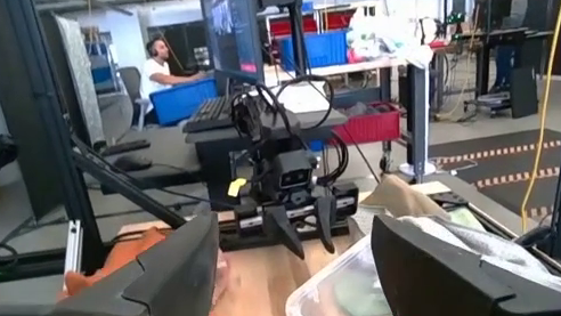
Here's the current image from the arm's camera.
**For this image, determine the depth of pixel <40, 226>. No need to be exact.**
Around 3.23 m.

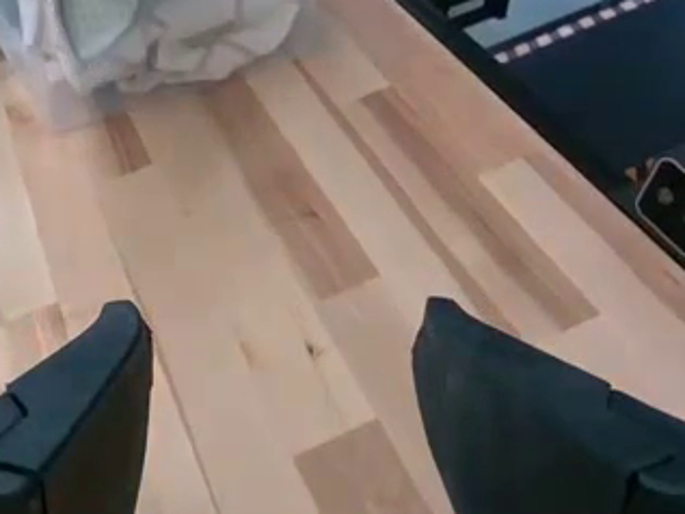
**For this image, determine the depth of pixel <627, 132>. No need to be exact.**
Around 1.61 m.

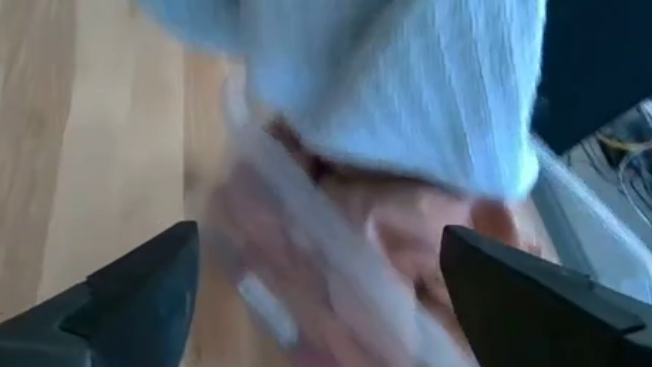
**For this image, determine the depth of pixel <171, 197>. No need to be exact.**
Around 0.34 m.

